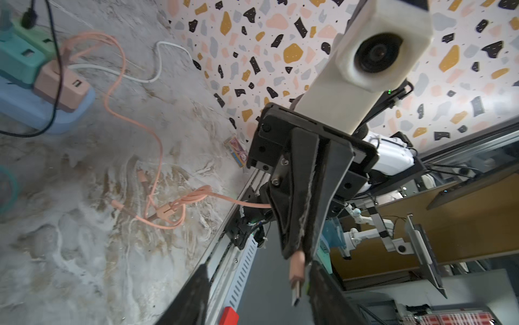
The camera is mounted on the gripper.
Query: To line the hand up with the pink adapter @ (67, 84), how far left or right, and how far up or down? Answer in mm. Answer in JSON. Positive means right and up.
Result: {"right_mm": -233, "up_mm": 74}
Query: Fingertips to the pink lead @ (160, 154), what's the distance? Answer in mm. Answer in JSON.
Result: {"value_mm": 355}
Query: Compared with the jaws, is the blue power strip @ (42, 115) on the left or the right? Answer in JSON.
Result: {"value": "left"}
